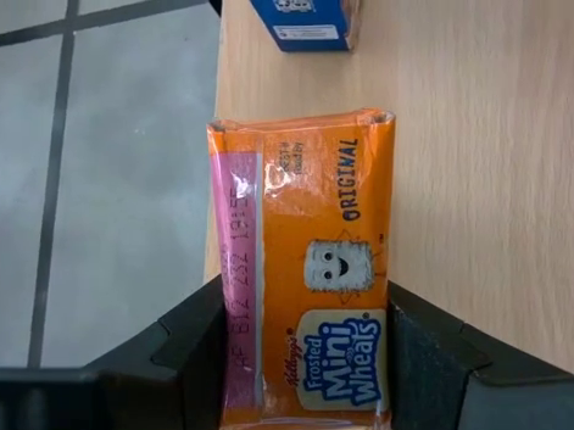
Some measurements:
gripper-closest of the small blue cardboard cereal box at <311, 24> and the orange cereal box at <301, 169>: orange cereal box
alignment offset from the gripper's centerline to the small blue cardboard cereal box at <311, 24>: 0.4 inches to the right; 3.2 inches up
